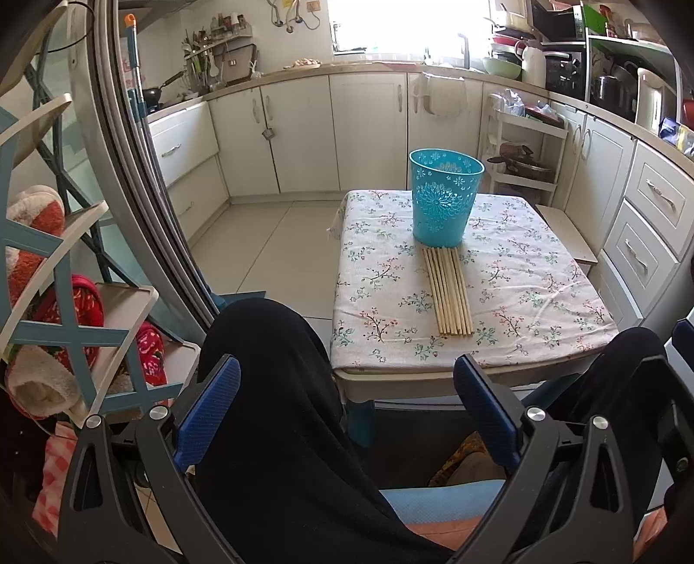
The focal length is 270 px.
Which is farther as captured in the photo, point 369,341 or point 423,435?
point 423,435

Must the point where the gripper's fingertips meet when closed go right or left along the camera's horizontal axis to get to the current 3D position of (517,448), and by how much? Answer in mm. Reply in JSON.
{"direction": "right", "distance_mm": 51}

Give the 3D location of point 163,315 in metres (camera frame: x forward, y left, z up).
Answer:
(0.478, 0.395, -0.073)

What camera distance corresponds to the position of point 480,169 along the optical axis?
39.0 centimetres

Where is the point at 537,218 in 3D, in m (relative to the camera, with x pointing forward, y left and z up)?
(0.532, -0.484, 0.159)

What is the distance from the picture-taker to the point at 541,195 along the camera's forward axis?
3.345 ft

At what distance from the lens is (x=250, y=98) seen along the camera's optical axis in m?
1.10

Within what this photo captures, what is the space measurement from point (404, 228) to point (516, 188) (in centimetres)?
91.2

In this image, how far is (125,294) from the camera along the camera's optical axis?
334mm

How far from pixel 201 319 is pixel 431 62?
1696mm

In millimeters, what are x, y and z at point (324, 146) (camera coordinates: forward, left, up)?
(1268, 110, 708)

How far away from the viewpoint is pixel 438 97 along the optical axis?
890 mm

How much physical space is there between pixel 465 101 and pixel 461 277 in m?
0.97

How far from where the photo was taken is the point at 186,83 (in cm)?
127.5

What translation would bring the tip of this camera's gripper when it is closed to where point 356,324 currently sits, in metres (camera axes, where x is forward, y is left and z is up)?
(0.229, -0.015, -0.023)

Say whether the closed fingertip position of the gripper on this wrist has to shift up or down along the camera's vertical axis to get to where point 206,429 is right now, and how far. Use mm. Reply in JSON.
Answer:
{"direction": "down", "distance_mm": 18}

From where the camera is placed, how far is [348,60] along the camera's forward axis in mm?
1298

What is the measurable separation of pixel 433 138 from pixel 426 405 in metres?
1.17

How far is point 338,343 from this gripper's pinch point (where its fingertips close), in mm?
211

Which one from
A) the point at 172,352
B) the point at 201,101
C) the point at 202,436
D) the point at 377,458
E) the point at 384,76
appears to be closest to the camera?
the point at 202,436

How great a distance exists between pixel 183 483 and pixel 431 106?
127.0cm

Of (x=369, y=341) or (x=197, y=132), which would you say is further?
(x=197, y=132)

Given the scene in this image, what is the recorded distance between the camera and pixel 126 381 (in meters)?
0.29

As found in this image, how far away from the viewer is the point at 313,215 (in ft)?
4.65

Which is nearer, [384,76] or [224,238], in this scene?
[384,76]

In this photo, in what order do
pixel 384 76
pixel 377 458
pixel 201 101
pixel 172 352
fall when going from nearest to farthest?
pixel 172 352
pixel 377 458
pixel 384 76
pixel 201 101

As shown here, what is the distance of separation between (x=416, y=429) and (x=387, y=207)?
56.6 centimetres
